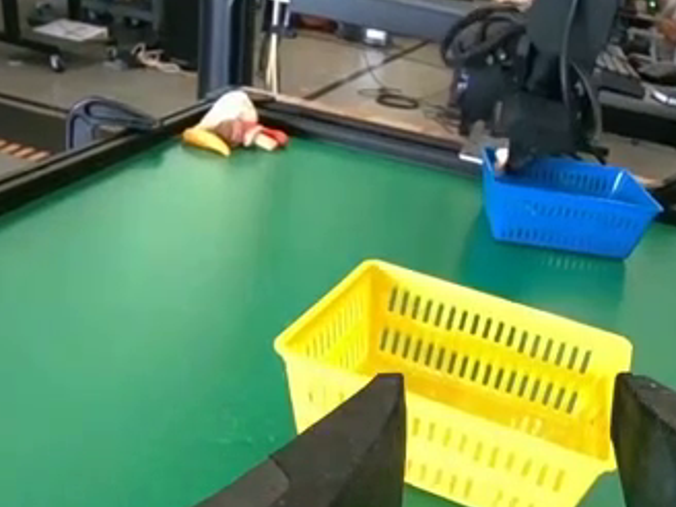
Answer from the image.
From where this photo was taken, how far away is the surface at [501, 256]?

57.7 centimeters.

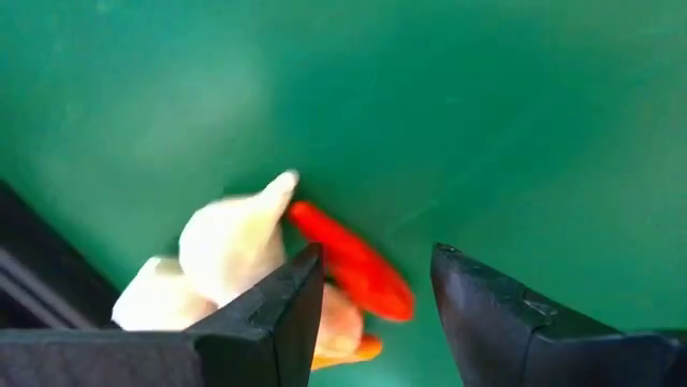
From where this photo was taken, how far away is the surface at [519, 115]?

8.8 centimeters.

